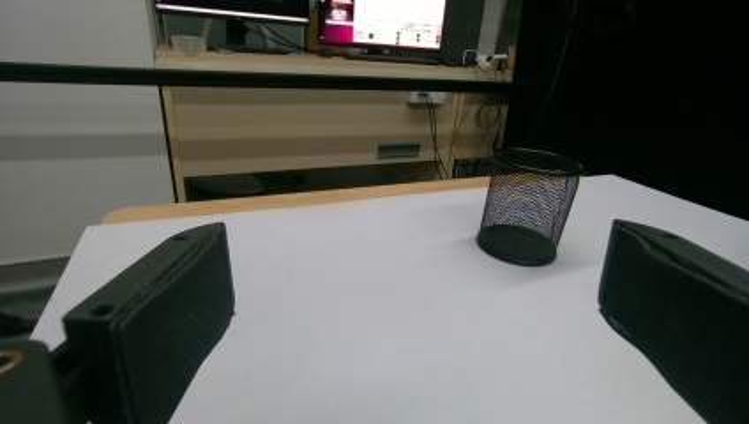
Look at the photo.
The cup at <534, 182> less wide than 3 cm?
No
Looking at this picture, how long is the cup at <534, 182>? Use centimeters.
Approximately 12.2 cm.
Checking: how far is the cup at <534, 182> from my camera right now? Use centimeters.
Somewhere near 34.6 cm.
